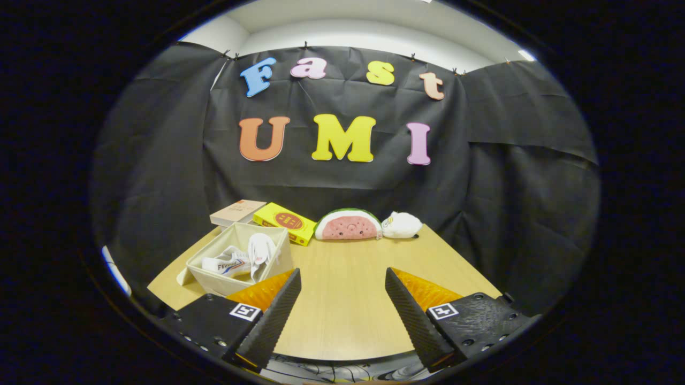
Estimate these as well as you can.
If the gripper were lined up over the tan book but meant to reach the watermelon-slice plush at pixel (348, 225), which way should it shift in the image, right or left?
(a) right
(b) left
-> a
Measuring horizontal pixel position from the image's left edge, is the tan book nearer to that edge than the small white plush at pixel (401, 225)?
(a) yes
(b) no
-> a
